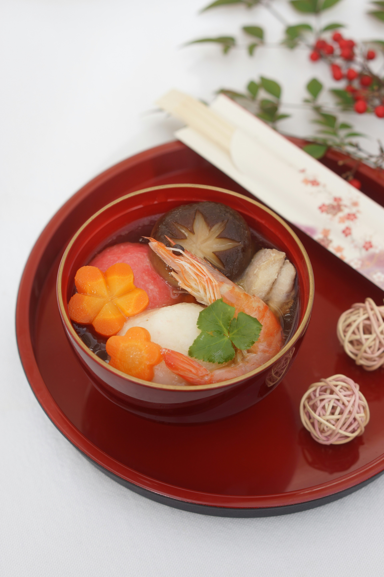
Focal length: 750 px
* **farther target (the red lacquer bowl, the shiitake mushroom):** shiitake mushroom
* **estimated depth of the white fish cake near column 169, row 325 (mm):** 351
* **viewer distance to the pink fish cake ball near column 140, row 271 (mm):** 376
* **the whole shrimp depth from viewpoint (mm):** 356
* **true distance the red lacquer bowl near column 183, row 395 to the orange carrot flower slice near column 106, row 298 (mm):** 67
